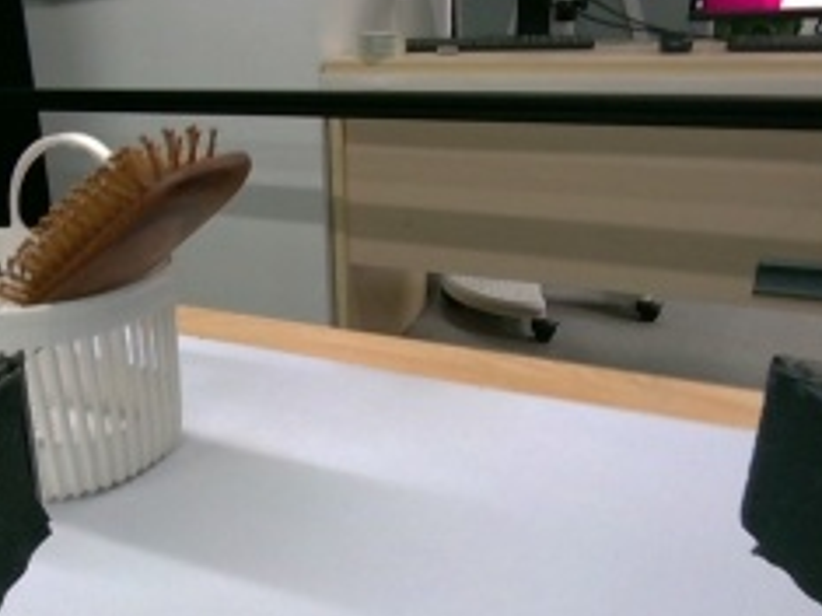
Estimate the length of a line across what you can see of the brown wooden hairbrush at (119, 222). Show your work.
Physical size: about 4.4 cm
Edge pixels: (83, 183), (157, 263)
Size in pixels = sqrt((157 - 83)^2 + (263 - 183)^2) = 109 px
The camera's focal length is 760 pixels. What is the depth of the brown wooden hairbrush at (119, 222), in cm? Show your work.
Distance from the camera = focal length * physical size / size in pixels = 760 * 4.4 / 109 = 30.7 cm
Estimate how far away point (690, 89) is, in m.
1.197
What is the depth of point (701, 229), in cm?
131.9
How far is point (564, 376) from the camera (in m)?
0.508
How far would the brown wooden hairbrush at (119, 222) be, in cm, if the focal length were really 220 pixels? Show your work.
Distance from the camera = focal length * physical size / size in pixels = 220 * 4.4 / 109 = 8.9 cm
